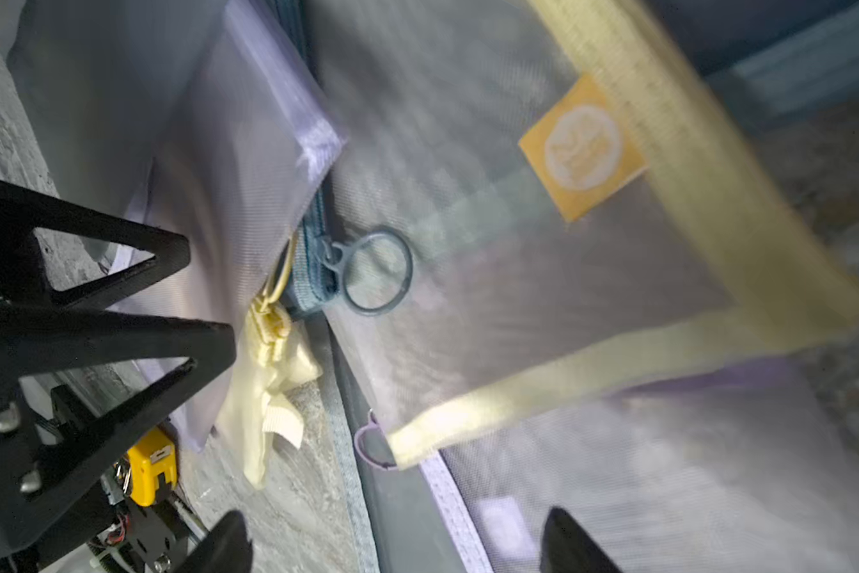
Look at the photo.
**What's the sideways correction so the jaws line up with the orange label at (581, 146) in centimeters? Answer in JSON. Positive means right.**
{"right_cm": 4.4}

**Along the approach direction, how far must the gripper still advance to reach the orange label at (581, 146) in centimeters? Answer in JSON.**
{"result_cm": 4.8}

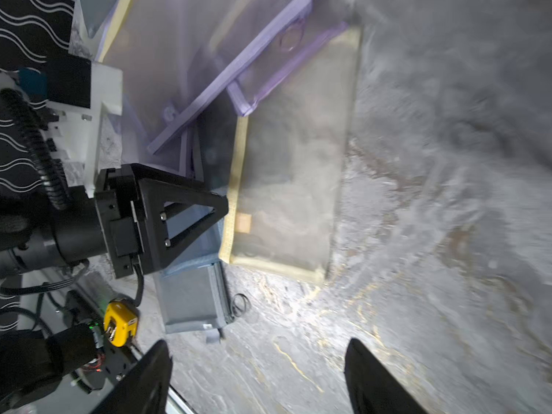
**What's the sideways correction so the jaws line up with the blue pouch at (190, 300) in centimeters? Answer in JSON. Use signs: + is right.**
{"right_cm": -9.3}

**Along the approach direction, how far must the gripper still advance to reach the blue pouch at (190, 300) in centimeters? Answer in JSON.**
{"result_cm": 17.8}

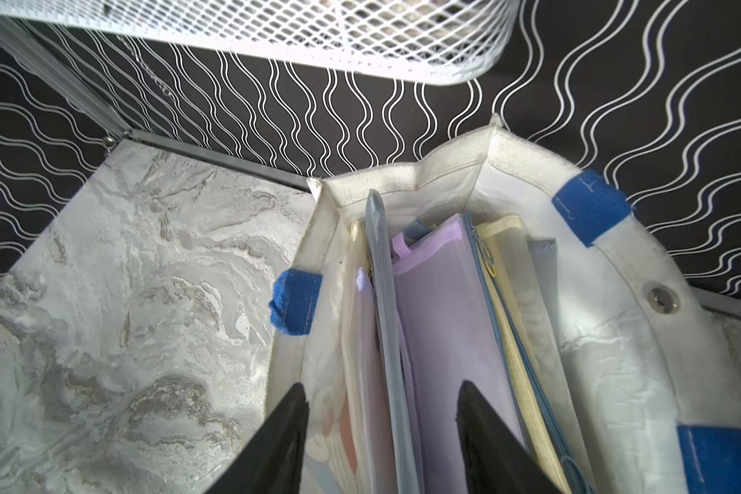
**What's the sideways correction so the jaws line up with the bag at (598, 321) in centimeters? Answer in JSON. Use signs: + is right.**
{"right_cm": 14.5}

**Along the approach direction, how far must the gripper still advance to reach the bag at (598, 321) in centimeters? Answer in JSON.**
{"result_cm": 8.5}

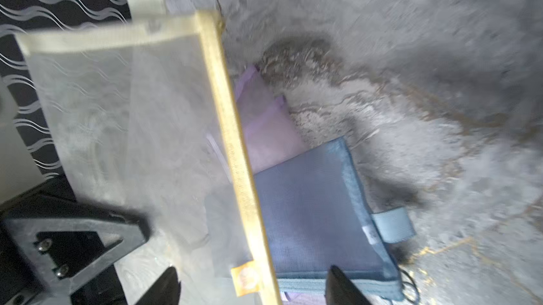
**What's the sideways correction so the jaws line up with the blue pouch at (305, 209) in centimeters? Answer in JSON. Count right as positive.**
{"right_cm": 5.2}

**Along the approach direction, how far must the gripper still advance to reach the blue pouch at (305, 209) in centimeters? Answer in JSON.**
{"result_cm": 12.0}

